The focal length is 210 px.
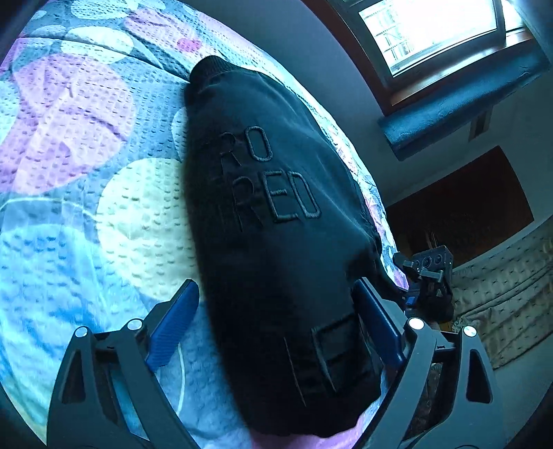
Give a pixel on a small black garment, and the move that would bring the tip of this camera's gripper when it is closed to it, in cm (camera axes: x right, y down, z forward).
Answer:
(272, 214), offset (-0.1, -3.9, -2.4)

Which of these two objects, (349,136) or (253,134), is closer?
(253,134)

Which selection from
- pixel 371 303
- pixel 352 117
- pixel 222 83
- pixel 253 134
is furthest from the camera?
pixel 352 117

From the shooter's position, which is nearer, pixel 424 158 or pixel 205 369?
pixel 205 369

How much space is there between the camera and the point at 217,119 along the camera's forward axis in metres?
0.133

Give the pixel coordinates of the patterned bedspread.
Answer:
[86, 180]

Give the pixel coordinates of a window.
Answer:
[431,31]

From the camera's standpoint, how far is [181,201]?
13.6 centimetres

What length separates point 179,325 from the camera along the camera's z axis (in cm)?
8.6

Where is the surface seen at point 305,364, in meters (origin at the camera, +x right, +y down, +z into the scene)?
(0.013, 0.063, 0.080)

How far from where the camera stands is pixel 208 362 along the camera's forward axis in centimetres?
10.0

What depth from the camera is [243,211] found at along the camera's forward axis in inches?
4.32

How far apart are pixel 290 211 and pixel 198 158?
7.6 centimetres

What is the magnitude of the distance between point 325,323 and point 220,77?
0.198 metres

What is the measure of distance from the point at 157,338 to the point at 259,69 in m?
0.401

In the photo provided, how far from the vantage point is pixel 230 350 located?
0.104m

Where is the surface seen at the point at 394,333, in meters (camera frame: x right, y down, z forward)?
(0.047, 0.043, 0.066)

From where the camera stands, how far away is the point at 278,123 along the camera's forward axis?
0.469ft

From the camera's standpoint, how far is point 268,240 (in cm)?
10.2

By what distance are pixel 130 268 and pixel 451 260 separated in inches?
16.14
